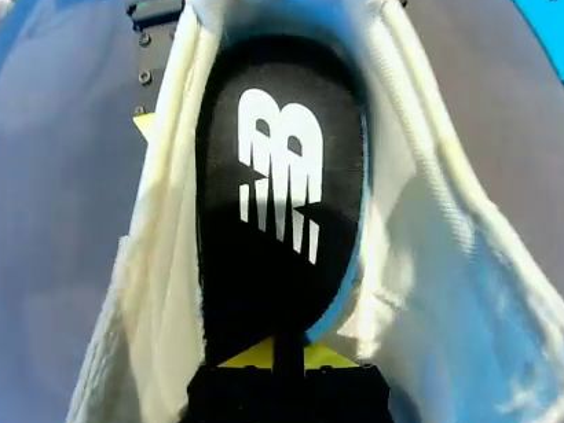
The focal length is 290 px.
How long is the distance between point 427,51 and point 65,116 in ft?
0.843

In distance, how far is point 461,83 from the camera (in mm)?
161

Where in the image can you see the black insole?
(278, 197)

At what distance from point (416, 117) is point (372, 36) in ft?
0.084

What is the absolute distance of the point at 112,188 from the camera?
0.145 meters

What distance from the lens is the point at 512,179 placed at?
0.492 ft

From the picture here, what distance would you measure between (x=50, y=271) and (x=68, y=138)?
0.286ft

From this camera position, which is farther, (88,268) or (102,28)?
(102,28)

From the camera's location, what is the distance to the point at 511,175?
0.151 meters

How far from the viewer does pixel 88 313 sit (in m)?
0.132

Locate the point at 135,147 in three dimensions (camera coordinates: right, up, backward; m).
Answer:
(-0.084, 0.038, -0.149)

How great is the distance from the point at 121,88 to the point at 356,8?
15.6cm

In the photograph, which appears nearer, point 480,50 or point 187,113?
point 187,113

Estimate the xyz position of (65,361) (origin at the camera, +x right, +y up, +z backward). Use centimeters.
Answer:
(-13.9, -9.2, -12.6)

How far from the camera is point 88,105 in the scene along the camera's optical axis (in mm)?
154

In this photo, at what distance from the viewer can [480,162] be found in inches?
5.95

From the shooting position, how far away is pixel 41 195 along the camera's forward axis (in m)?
0.144
